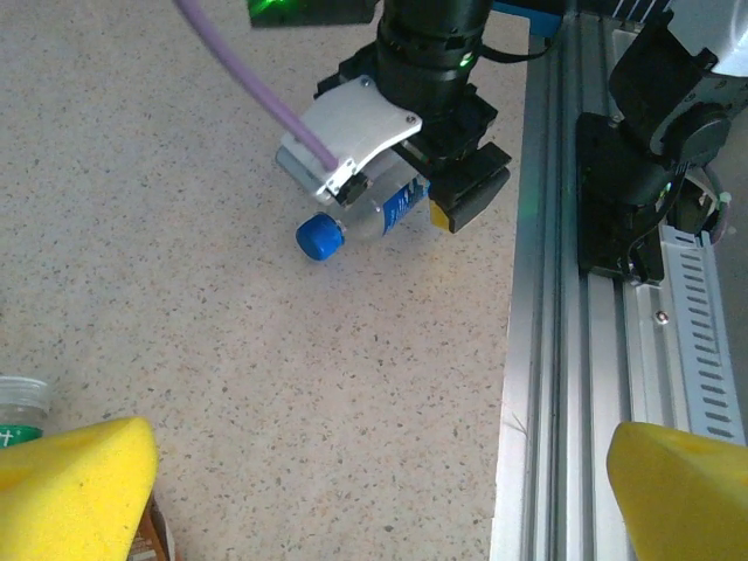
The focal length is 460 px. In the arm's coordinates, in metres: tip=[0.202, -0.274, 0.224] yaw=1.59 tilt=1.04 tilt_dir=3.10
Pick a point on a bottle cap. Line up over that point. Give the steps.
Bottle cap: pixel (320, 234)
Going straight down, the gripper lands at: (347, 524)
Gap right in the image ≈ -0.028 m
Gap up in the image ≈ 0.183 m
Image right, in the arm's axes = (cos(yaw), sin(yaw)) = (cos(1.59), sin(1.59)) = (-0.019, 1.000)
Image up, in the arm's axes = (-sin(yaw), cos(yaw)) = (-1.000, -0.019)
Move = gap right * image right + gap up * image up = -0.028 * (-0.019, 1.000) + 0.183 * (-1.000, -0.019) = (-0.182, -0.031) m
Target = tip + move = (0.202, -0.274) + (-0.182, -0.031) = (0.020, -0.305) m
Length of the move = sqrt((-0.182)^2 + (-0.031)^2) = 0.185 m
Lined up before the move (within 0.02 m)? 0.185 >= 0.02, so no
